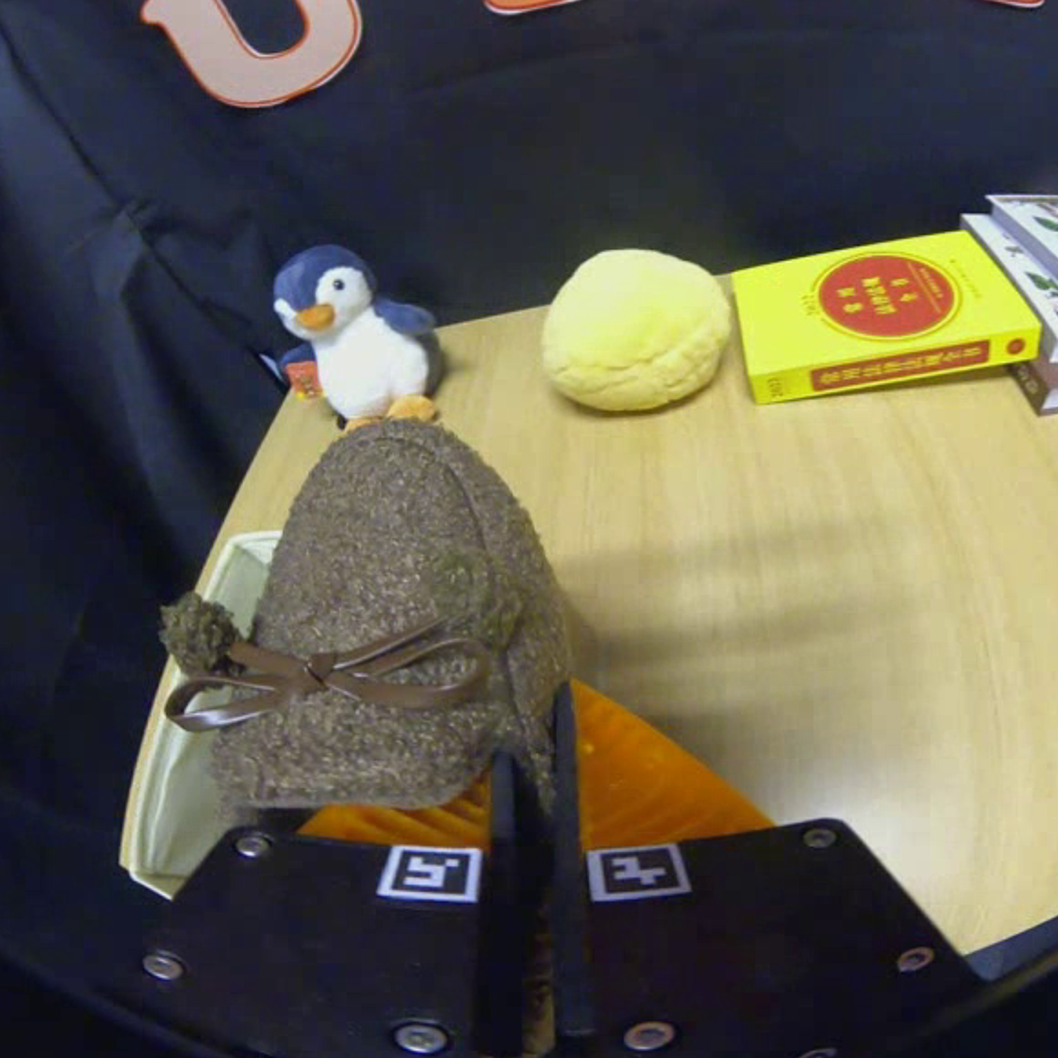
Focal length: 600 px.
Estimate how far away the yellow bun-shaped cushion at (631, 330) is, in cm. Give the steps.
True span ≈ 15.5 cm
Edge pixels: (544, 330), (730, 330)
Span in pixels = 730 − 544 = 186 px
Distance from the camera = focal length × true span ÷ span in pixels = 600 × 15.5 ÷ 186 = 50.0 cm
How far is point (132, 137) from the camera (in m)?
0.623
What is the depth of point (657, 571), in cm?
41.3
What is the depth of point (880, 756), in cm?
26.7
